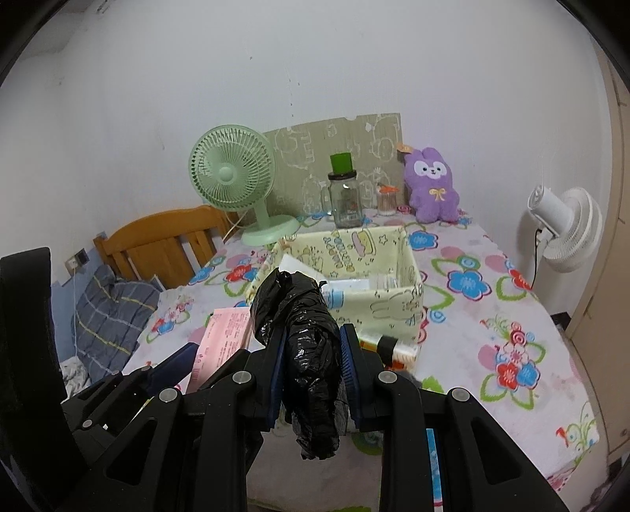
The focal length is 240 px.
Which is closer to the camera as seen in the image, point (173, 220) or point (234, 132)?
point (234, 132)

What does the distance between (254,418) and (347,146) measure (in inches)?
27.34

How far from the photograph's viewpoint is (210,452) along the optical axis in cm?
4.3

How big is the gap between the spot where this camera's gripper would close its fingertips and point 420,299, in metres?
0.144

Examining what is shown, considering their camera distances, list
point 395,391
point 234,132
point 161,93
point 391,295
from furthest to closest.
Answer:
1. point 161,93
2. point 234,132
3. point 391,295
4. point 395,391

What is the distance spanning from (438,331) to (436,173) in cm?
43.1

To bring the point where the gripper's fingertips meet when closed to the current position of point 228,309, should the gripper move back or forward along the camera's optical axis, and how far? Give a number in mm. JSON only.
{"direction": "forward", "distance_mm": 55}

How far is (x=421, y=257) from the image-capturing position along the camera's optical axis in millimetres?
432

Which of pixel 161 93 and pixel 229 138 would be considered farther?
pixel 161 93

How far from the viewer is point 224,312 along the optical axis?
0.600 ft

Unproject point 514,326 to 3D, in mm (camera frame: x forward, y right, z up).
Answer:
(244, 279, -78)

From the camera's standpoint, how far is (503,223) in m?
0.638

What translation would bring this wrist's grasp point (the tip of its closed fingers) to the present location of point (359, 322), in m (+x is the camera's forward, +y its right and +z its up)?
(0.126, 0.049, -0.021)

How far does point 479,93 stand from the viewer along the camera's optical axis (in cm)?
43.7

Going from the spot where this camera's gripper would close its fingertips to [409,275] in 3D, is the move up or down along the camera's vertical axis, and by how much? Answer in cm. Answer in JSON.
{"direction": "up", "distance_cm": 3.0}

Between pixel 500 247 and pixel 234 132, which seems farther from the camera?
pixel 500 247

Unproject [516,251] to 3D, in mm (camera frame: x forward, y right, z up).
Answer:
(676, 768, 71)

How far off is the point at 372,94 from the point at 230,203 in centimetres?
48.1

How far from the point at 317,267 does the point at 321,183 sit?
39.4 centimetres

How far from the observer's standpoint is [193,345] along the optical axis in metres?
0.155

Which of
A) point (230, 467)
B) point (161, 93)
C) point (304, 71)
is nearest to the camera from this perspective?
point (230, 467)

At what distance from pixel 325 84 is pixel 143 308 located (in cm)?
101.3

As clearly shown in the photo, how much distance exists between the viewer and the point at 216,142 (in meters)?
0.447

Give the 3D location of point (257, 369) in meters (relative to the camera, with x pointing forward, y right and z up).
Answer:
(0.083, -0.020, -0.037)

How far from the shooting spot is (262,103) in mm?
574

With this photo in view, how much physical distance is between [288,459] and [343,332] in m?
0.181

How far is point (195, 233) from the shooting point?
0.819 metres
